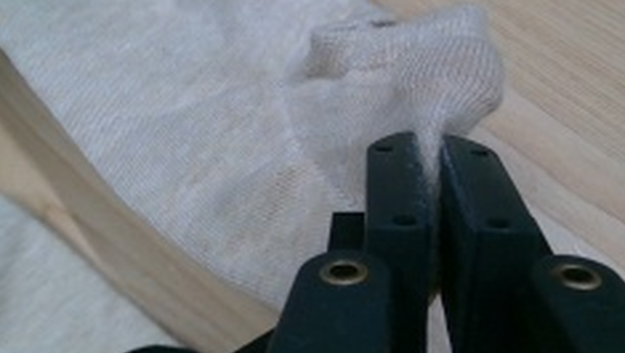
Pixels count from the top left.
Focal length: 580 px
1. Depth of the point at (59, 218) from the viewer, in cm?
16.8
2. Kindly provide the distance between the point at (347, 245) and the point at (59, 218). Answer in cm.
11.2
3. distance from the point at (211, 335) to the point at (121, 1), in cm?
9.9
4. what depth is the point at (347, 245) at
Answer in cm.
8.3
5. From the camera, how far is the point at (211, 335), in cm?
14.5
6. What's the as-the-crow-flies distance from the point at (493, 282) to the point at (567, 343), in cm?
1.7
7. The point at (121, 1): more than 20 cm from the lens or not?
No
